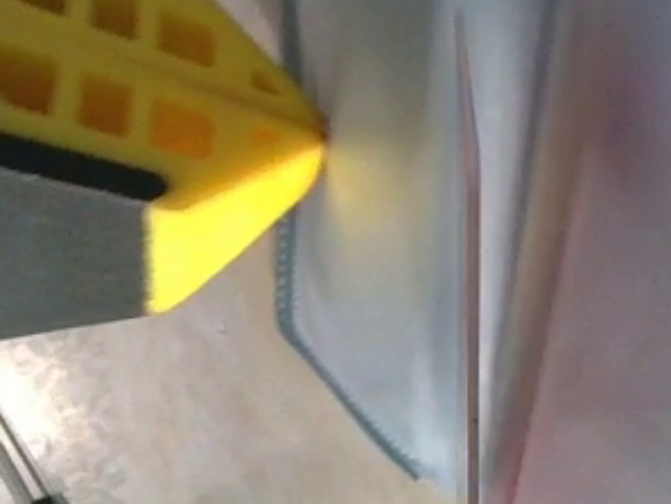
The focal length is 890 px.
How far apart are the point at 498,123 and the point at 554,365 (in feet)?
0.12

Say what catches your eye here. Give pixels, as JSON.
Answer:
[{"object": "card", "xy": [468, 274]}]

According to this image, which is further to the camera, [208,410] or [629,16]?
[208,410]

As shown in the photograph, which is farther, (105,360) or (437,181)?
(105,360)

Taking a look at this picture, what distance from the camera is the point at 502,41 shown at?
122 millimetres

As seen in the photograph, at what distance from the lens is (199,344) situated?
0.850ft

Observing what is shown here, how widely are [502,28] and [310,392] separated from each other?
4.12 inches

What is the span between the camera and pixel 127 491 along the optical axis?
0.37 meters

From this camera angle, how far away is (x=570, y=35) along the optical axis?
111 millimetres

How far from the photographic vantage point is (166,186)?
0.14 meters

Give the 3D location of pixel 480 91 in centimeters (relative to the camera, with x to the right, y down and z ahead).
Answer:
(2.1, -2.3, 12.7)

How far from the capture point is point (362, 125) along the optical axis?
0.16 m

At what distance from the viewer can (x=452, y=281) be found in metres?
0.14

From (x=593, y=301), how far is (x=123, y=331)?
0.777ft

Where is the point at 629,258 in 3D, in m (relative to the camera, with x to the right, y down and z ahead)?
(0.037, 0.001, 0.109)

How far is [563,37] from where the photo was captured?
112mm

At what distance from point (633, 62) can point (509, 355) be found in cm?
5.0

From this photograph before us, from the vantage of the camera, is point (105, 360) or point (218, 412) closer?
point (218, 412)
